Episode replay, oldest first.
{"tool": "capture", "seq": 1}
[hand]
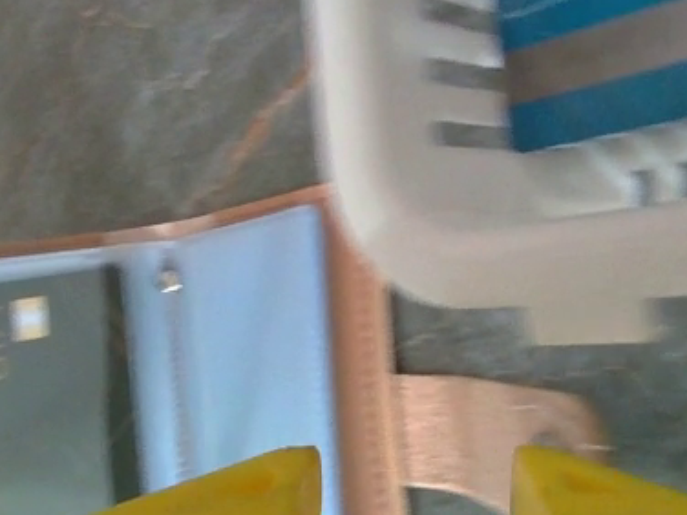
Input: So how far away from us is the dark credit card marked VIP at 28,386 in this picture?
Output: 19.9 cm
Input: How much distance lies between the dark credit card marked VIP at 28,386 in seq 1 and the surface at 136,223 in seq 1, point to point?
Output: 5.5 cm
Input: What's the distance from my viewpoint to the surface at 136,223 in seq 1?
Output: 22.4 cm
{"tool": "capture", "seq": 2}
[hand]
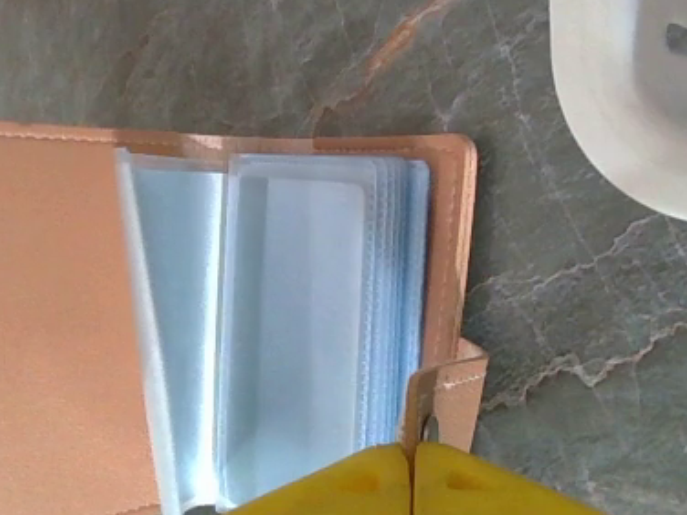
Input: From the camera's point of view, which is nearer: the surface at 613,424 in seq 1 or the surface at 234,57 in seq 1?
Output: the surface at 613,424 in seq 1
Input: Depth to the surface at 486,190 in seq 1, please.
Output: 10.4 cm
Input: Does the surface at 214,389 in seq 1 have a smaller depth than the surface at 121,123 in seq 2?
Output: yes
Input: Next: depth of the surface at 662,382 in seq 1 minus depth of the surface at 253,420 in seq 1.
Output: -6.6 cm
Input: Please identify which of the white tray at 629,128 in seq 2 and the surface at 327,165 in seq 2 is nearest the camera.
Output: the white tray at 629,128 in seq 2
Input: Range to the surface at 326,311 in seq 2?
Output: 15.3 cm
